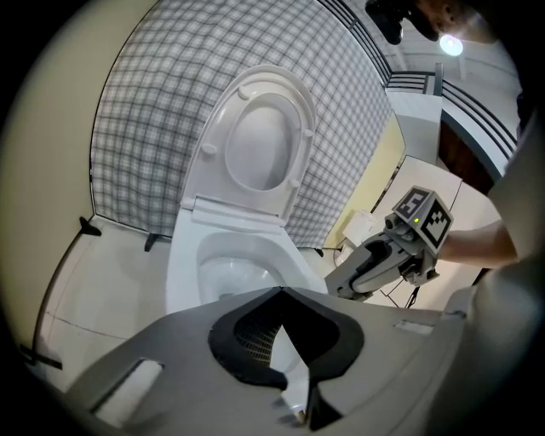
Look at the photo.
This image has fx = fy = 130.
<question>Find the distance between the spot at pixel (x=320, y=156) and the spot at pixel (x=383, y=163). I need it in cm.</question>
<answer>95.4</answer>
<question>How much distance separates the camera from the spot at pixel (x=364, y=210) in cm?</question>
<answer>113.8</answer>
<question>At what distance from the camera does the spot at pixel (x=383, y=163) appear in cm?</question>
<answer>107.7</answer>
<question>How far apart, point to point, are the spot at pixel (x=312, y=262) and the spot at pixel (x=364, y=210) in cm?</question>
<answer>74.0</answer>
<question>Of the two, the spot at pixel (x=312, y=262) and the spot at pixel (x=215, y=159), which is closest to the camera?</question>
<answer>spot at pixel (x=215, y=159)</answer>
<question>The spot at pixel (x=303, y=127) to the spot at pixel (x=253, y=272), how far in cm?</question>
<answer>54.6</answer>
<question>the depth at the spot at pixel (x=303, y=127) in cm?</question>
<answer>37.7</answer>
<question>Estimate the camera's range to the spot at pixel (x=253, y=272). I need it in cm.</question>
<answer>45.1</answer>
